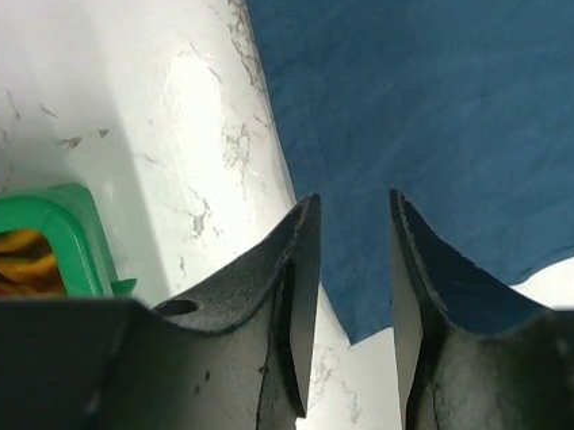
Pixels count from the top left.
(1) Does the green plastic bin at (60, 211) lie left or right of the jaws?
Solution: The lateral correction needed for the green plastic bin is to the left.
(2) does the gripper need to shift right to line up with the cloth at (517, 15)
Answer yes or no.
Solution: Yes.
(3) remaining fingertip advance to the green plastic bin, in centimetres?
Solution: The approach depth from the fingertips to the green plastic bin is about 1.6 cm.
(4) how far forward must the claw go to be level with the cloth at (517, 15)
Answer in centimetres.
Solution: Projected onto the approach axis, the distance from the fingertips to the cloth at (517, 15) comes to 13.1 cm.
